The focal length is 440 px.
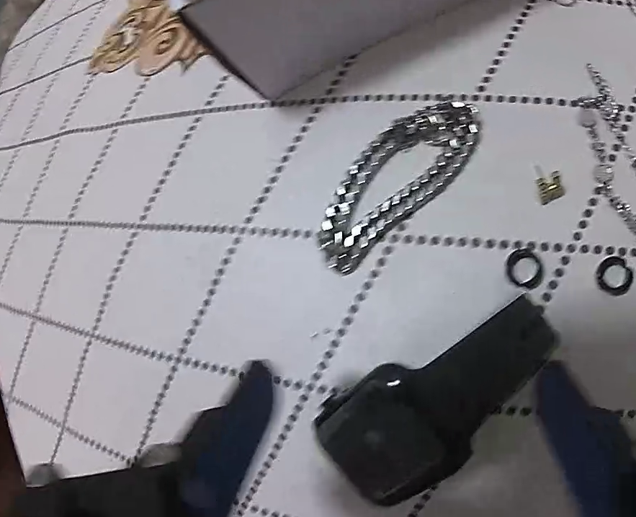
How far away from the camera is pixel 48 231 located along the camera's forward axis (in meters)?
0.237

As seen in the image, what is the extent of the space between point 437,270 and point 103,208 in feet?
0.577

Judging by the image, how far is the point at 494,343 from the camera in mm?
112

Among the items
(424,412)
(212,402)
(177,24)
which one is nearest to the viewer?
(424,412)

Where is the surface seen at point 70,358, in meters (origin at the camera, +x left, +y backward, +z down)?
(0.139, -0.213, 0.054)

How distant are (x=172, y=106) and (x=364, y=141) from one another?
11.0 centimetres

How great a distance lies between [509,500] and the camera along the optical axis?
0.418ft

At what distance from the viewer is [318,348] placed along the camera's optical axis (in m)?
0.162

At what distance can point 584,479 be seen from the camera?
7.0cm

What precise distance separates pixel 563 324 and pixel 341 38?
13.9 cm

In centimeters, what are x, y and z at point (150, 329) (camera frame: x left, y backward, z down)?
(7.8, -19.3, 3.2)

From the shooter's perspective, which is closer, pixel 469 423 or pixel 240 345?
pixel 469 423

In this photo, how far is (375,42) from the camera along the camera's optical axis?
0.565ft

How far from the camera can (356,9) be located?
0.491 feet

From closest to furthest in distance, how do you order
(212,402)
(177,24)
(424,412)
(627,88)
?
(424,412) → (627,88) → (212,402) → (177,24)

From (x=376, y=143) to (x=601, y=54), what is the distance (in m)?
0.101

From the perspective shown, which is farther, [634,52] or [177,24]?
[177,24]

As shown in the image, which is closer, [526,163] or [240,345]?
[526,163]

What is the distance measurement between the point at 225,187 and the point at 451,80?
4.13 inches

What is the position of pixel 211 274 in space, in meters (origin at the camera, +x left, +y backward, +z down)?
(0.046, -0.185, 0.007)

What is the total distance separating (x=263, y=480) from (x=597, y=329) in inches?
5.46

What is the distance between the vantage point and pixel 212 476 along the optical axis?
0.258 feet

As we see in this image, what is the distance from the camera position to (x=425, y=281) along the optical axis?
0.151 metres
